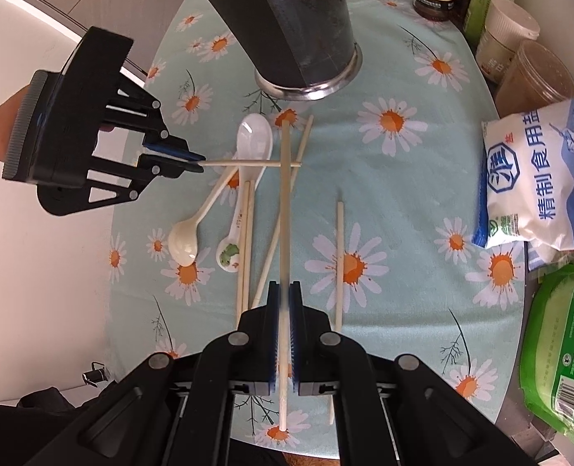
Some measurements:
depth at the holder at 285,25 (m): 0.139
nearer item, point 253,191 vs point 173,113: point 253,191
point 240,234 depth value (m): 0.222
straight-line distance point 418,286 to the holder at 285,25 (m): 0.222
